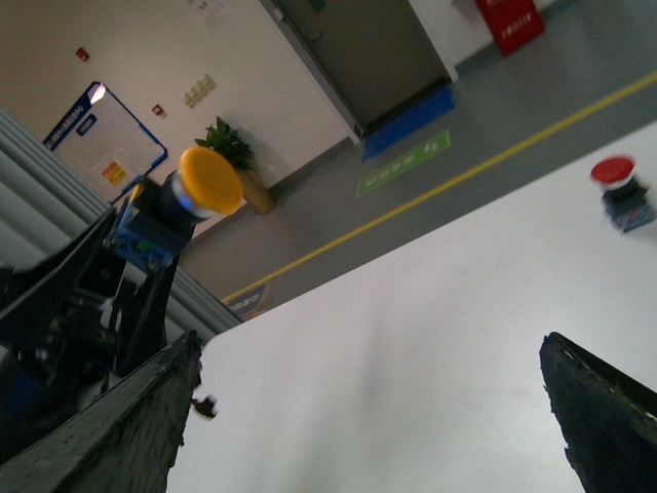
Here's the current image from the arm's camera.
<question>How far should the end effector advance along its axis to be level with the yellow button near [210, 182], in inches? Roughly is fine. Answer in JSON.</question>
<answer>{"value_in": 4}</answer>
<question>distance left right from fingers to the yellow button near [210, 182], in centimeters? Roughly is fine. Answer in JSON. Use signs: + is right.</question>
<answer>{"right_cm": -7}</answer>
